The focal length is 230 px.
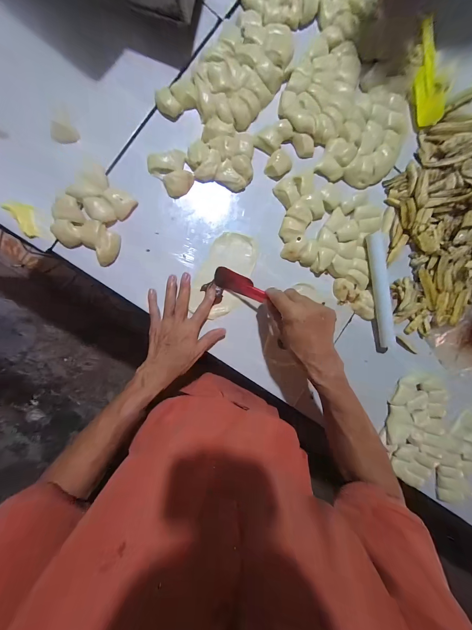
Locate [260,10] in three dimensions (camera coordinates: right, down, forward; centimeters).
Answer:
(4.2, -52.7, 40.4)

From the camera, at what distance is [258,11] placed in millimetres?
405

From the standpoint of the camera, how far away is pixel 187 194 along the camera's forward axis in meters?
0.404

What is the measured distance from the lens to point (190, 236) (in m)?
0.404

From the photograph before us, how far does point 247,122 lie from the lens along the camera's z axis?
405mm

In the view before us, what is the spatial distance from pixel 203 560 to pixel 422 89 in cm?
75.6

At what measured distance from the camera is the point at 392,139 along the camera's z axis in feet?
1.447

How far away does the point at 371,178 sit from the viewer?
437 mm

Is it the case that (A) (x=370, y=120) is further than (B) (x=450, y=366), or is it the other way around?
(B) (x=450, y=366)

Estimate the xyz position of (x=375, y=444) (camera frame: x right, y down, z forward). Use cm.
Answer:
(19.4, 17.9, 32.4)

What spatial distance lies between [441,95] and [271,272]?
0.450 metres

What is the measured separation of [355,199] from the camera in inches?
16.83

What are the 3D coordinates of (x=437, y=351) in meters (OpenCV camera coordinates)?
(0.418, 0.076, 0.484)

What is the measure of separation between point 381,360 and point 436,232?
0.873 ft

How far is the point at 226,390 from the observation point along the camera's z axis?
454 mm

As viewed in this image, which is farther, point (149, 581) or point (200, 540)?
point (200, 540)

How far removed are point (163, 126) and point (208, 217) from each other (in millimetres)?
166

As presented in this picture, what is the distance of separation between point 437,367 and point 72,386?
0.898 meters

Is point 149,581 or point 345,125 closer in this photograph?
point 149,581

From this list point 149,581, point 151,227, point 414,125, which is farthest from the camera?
point 414,125

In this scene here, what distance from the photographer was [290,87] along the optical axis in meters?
0.410

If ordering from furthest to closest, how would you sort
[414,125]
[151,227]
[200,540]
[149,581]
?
[414,125], [151,227], [200,540], [149,581]

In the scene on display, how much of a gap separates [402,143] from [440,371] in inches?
18.09
